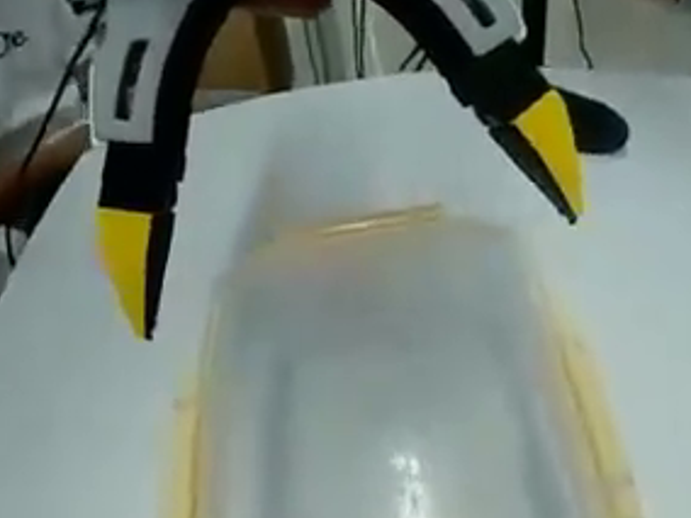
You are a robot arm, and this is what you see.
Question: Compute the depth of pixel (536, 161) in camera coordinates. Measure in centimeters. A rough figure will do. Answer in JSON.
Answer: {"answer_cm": 17}

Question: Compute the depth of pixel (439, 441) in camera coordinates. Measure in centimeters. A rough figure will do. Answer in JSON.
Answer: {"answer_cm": 20}

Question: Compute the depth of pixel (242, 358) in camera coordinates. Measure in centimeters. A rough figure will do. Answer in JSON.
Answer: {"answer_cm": 25}

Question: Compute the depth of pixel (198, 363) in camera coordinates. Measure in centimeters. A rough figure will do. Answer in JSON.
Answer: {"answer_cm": 25}

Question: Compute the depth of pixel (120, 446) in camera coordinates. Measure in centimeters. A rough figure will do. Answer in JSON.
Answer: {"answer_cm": 22}

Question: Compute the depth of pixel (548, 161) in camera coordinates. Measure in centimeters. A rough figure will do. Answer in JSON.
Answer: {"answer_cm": 17}

